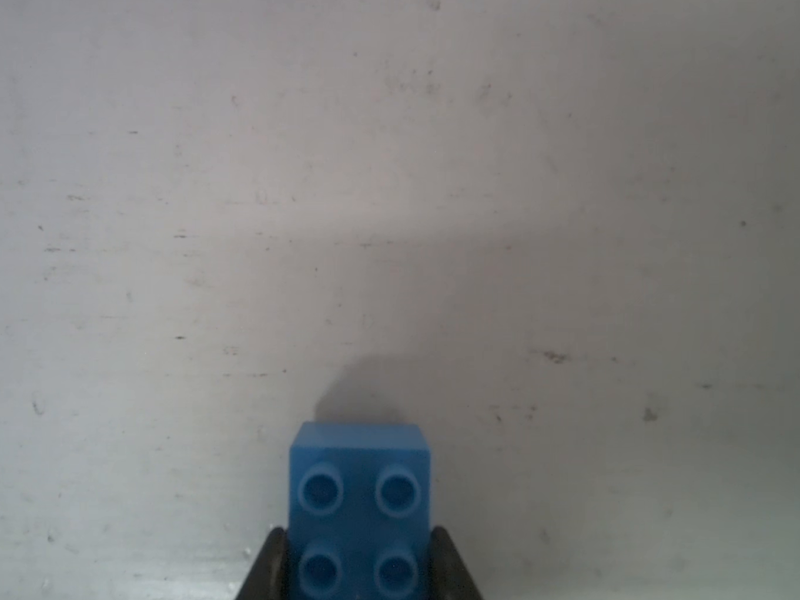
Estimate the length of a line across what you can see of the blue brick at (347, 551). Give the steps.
Actual size ≈ 3.0 cm
Endpoints: (290, 551), (427, 553)
Size in the image = √((427 − 290)² + (553 − 551)²) = 137 px
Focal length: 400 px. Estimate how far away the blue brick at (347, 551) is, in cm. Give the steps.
Depth = focal length × actual size ÷ size in the image = 400 × 3.0 ÷ 137 = 8.8 cm
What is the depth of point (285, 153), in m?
0.11
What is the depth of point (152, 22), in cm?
11.6
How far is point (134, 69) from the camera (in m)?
0.12
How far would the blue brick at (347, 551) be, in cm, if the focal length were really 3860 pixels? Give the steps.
Depth = focal length × actual size ÷ size in the image = 3860 × 3.0 ÷ 137 = 84.5 cm
